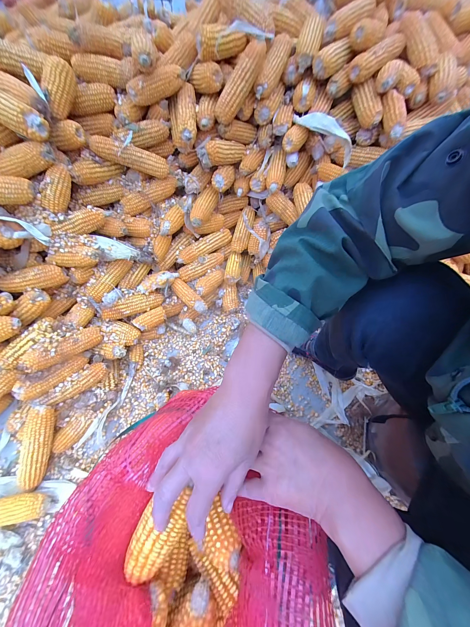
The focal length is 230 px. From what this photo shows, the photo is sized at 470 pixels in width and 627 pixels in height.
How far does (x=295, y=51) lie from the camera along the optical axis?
1.504 ft

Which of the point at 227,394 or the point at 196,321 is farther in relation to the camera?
the point at 196,321

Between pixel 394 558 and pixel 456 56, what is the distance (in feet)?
2.692

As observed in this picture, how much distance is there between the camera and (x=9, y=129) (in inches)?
15.99

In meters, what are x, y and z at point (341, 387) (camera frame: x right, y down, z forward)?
(0.296, 0.206, 0.643)

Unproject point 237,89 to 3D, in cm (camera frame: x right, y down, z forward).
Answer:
(0.5, -44.8, 46.5)

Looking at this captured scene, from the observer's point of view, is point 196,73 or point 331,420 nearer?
point 196,73

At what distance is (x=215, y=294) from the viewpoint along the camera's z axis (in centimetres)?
70.2

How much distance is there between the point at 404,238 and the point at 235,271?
1.643ft

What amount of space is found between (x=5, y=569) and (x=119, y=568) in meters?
0.431

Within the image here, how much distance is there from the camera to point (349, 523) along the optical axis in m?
0.179

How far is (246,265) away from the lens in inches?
28.99

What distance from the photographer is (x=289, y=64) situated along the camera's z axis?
0.473m

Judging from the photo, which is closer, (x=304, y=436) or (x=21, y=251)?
(x=304, y=436)

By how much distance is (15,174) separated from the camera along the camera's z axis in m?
0.437

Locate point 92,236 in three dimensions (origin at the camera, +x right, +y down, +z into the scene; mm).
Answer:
(-324, -174, 525)

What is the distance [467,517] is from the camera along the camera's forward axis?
0.266 metres

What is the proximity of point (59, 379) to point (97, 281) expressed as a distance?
0.229 m

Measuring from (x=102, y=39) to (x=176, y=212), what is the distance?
31.0 cm

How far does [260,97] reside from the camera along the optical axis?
1.624 ft

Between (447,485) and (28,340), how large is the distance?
73.2 centimetres
